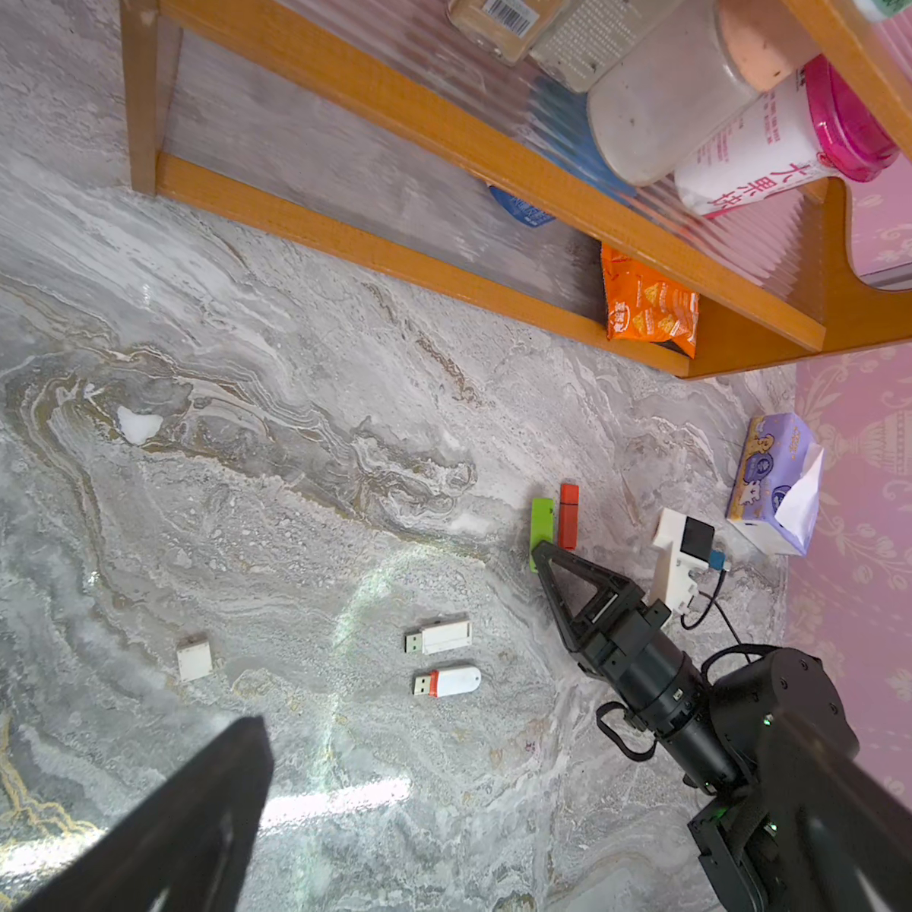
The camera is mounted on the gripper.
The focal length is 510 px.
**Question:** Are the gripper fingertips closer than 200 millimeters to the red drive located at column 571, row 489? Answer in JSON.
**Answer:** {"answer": false}

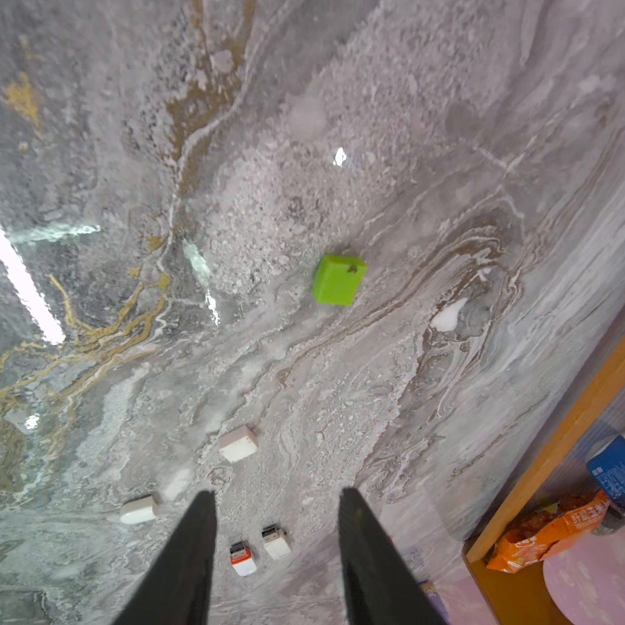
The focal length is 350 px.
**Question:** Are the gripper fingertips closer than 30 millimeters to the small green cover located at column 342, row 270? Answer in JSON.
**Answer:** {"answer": false}

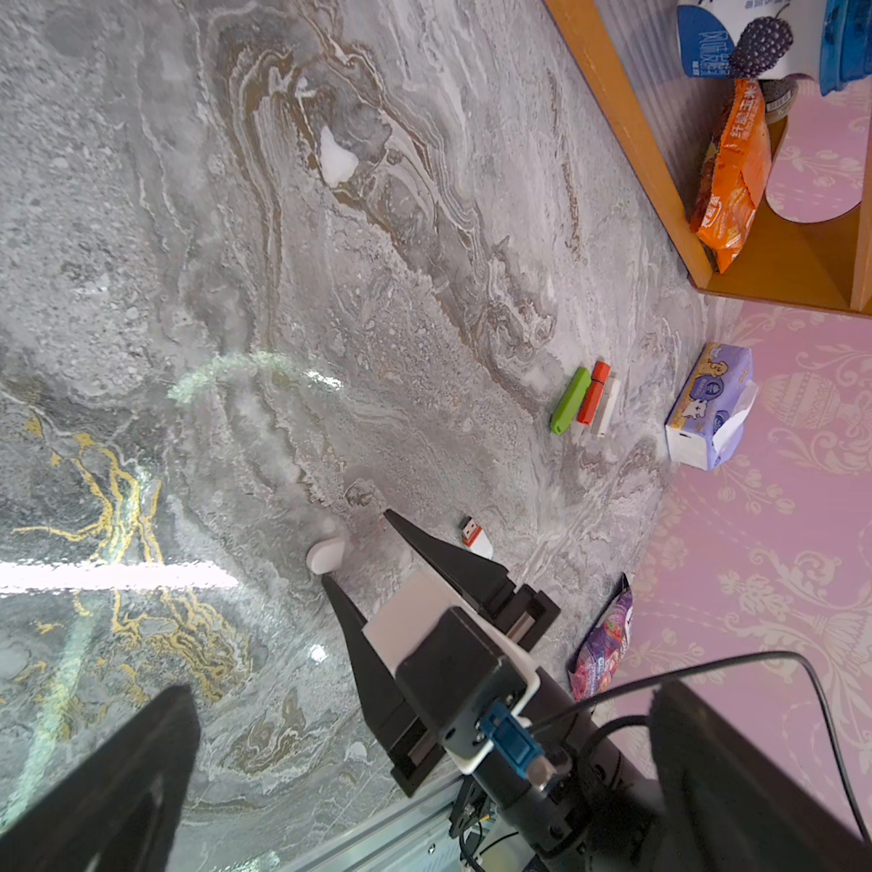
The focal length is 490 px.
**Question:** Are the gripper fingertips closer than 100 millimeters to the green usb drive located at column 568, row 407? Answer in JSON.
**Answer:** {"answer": false}

